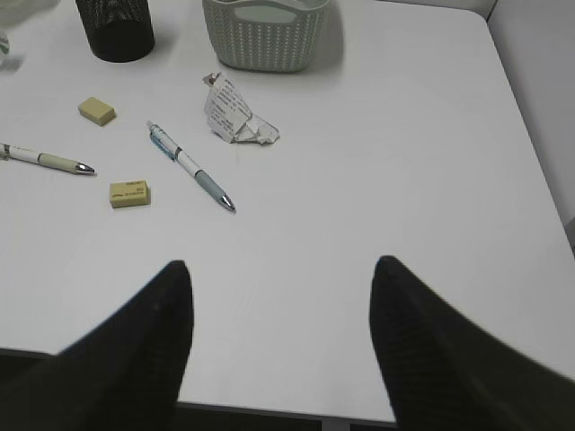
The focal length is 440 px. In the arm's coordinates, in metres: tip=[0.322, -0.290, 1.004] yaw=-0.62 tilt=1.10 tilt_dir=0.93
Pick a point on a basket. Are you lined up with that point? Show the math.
Basket: pixel (256, 35)
Where the gripper would land if lowered vertically: below the picture
Error right in the picture ≈ -0.019 m
Error up in the picture ≈ 0.388 m
Picture right, in the arm's axes = (cos(yaw), sin(yaw)) = (cos(-0.62), sin(-0.62)) = (0.814, -0.581)
Picture up, in the arm's axes = (-sin(yaw), cos(yaw)) = (0.581, 0.814)
Move = error right × picture right + error up × picture up = -0.019 × (0.814, -0.581) + 0.388 × (0.581, 0.814) = (0.210, 0.327) m
Goal = tip + move = (0.322, -0.290) + (0.210, 0.327) = (0.532, 0.037) m
Distance to move = √(0.210² + 0.327²) = 0.389 m
Lined up (within 0.02 m)? 0.389 ≥ 0.02, so no
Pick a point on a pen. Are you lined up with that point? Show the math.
Pen: pixel (158, 136)
Where the gripper would land if lowered vertically: below the picture
Error right in the picture ≈ -0.115 m
Error up in the picture ≈ 0.277 m
Picture right, in the arm's axes = (cos(yaw), sin(yaw)) = (cos(-0.62), sin(-0.62)) = (0.814, -0.581)
Picture up, in the arm's axes = (-sin(yaw), cos(yaw)) = (0.581, 0.814)
Move = error right × picture right + error up × picture up = -0.115 × (0.814, -0.581) + 0.277 × (0.581, 0.814) = (0.067, 0.292) m
Goal = tip + move = (0.322, -0.290) + (0.067, 0.292) = (0.389, 0.002) m
Distance to move = √(0.067² + 0.292²) = 0.300 m
Lined up (within 0.02 m)? 0.300 ≥ 0.02, so no
